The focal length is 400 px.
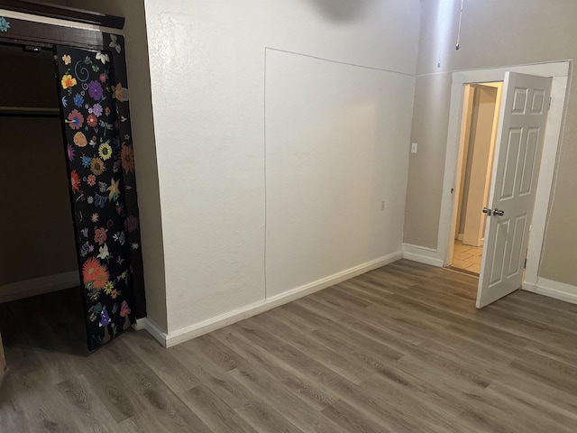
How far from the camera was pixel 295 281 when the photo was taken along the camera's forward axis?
3.66m

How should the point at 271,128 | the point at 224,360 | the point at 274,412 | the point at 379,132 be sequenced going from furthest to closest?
the point at 379,132 > the point at 271,128 > the point at 224,360 > the point at 274,412

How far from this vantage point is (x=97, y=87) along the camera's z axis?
259 cm

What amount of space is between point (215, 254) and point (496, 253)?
95.5 inches

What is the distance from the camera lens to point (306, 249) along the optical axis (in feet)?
12.1

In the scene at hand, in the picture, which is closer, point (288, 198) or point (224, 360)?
point (224, 360)

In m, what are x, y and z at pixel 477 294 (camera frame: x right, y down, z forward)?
(1.72, 0.71, 3.62)

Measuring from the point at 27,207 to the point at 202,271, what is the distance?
1863 millimetres

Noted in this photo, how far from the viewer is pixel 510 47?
382 cm

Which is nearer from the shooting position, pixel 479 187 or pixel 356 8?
pixel 356 8

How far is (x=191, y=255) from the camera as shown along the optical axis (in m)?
2.87

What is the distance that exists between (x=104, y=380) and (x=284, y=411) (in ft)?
3.79

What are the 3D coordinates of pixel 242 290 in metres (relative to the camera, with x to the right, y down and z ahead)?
(-0.38, 0.60, 3.23)

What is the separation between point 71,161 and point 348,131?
7.95 feet

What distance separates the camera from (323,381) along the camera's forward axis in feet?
8.23

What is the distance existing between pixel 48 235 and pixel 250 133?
2.21m

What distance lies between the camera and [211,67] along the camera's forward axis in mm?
2742

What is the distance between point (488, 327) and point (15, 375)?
3404 mm

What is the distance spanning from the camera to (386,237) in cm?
461

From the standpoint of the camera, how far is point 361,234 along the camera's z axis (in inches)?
168

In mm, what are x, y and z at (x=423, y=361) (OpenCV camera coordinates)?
(925, 993, 2734)

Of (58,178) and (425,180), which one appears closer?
(58,178)

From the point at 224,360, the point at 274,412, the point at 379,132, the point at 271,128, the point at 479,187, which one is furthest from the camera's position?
the point at 479,187
